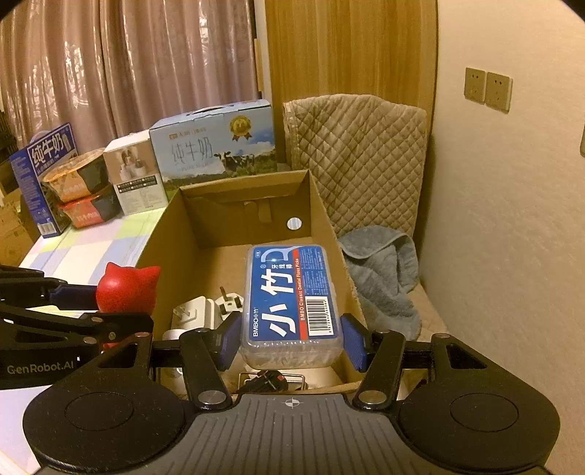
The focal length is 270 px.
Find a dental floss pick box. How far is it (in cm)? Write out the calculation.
Pixel: (290, 292)
Opposite edges: (243, 306), (336, 307)
Size in pixels = sqrt((336 - 243)^2 + (307 - 306)^2) = 93 px
Physical size ≈ 4.7 cm
Distance from the camera = focal length * physical size / size in pixels = 270 * 4.7 / 93 = 13.6 cm
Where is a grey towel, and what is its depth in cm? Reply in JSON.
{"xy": [384, 266], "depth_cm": 72.2}
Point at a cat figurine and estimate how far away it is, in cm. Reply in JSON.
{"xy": [128, 288], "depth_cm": 15.0}
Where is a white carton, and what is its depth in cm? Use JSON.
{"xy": [135, 175], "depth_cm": 53.6}
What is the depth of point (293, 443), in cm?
4.4
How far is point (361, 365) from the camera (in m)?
0.095
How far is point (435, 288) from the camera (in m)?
0.846
